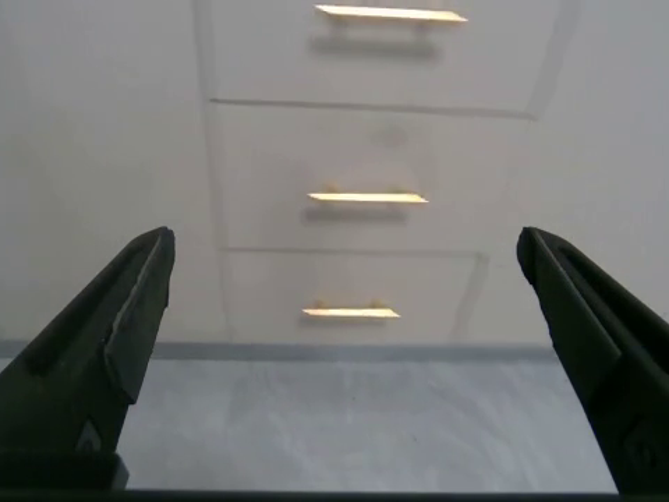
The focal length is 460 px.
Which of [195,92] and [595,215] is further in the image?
[595,215]

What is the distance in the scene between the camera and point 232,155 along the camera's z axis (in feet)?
1.966

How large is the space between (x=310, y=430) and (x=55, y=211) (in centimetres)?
54.6

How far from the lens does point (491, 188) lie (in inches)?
26.11

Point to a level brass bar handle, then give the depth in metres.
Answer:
(367, 198), 0.645 metres

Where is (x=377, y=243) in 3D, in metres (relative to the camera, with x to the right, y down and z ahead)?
(0.065, -0.012, 0.716)

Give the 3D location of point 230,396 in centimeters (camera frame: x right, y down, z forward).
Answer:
(-19.5, 27.3, 85.1)

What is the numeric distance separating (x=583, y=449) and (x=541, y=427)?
7.3cm

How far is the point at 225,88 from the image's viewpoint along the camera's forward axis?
54.0 cm

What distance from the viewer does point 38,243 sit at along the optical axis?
67.7 cm

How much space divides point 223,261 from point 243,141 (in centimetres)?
21.8

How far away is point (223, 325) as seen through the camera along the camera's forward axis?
83.3cm

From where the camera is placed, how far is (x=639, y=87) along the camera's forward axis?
1.904ft

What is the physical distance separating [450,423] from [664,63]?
2.089ft

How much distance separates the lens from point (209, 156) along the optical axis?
1.965 feet

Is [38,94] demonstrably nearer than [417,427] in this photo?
Yes

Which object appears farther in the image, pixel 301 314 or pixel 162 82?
pixel 301 314

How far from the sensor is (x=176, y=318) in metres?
0.822
